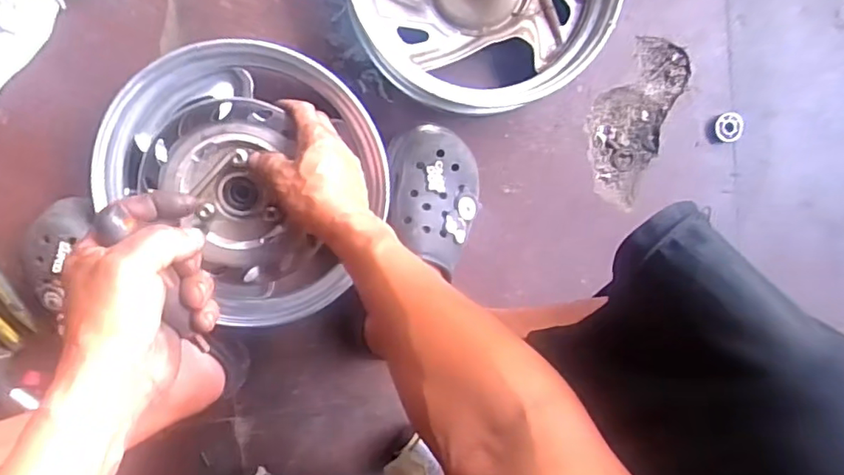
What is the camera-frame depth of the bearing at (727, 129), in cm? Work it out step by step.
Edge pixels: (729, 111), (729, 143)
Actual size parallel to the image plane ~ 3.6 cm
Size in pixels = 143 - 111 = 32 px
Focal length ~ 570 px
Distance from the camera = focal length * actual size / size in pixels = 570 * 3.6 / 32 = 64.1 cm
